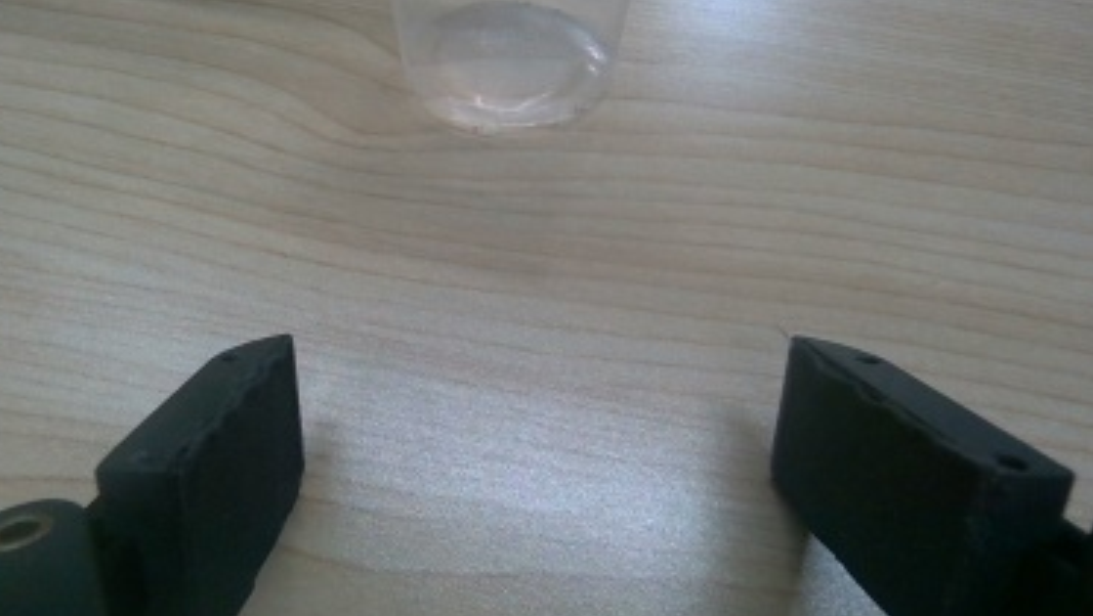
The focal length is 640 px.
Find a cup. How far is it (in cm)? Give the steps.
Location: (508, 45)
Edge pixels: (402, 60), (613, 60)
Apparent span = 613 − 402 = 211 px
Real span ≈ 5.1 cm
Depth = focal length × real span ÷ apparent span = 640 × 5.1 ÷ 211 = 15.5 cm
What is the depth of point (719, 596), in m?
0.10
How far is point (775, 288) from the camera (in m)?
0.12
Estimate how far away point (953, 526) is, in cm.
6.2
